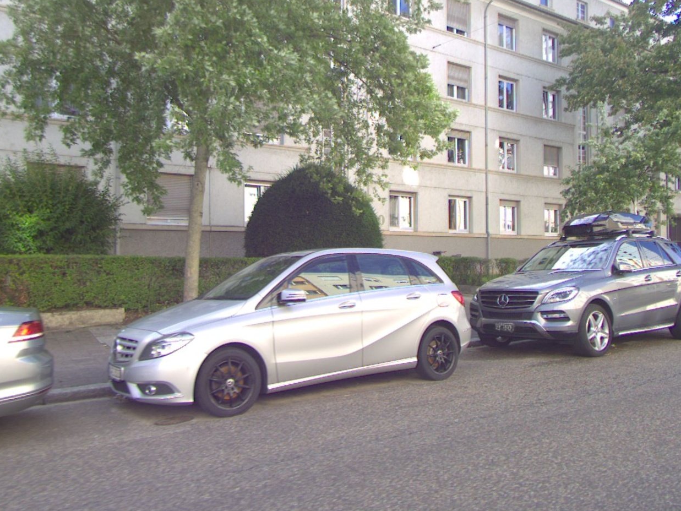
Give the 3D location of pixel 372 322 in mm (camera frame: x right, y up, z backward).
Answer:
(346, -707, -6027)

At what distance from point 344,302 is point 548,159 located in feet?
90.5

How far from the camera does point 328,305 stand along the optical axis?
5768mm

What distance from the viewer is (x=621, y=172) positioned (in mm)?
18962

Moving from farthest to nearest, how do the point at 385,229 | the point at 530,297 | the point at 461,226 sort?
the point at 461,226 > the point at 385,229 > the point at 530,297

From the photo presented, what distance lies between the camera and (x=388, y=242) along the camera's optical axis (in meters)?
23.4

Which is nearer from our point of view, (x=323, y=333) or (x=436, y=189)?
(x=323, y=333)

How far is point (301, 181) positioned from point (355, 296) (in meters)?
9.15

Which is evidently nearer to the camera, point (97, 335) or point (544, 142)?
point (97, 335)

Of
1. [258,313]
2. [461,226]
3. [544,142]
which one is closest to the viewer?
[258,313]

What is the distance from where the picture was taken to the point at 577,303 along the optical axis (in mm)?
8015

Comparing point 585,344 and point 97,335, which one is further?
point 97,335

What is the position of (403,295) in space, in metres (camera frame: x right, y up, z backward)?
(0.73, -0.45, -6.41)

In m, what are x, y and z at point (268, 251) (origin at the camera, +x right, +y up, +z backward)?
(-1.95, 0.11, -14.48)

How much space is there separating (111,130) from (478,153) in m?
19.6

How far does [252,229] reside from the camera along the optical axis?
15041mm

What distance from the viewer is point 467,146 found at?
2654cm

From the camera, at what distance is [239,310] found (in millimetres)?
5152

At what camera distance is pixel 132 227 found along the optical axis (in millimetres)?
17043

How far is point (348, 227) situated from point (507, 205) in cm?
1707

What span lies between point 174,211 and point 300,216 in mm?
6120

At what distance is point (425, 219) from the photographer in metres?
24.8

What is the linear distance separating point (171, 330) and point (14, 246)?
7937mm
